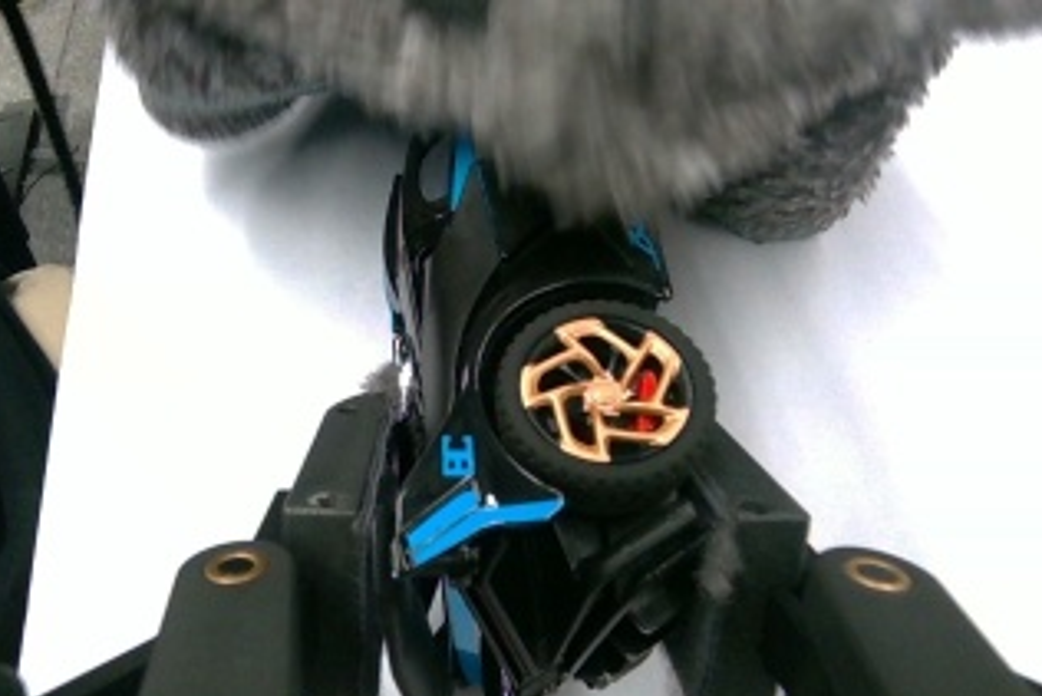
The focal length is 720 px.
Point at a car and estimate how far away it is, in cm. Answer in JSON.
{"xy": [562, 384], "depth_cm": 6.4}
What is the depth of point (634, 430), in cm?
6.2
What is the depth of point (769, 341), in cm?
14.7
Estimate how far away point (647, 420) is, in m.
0.062
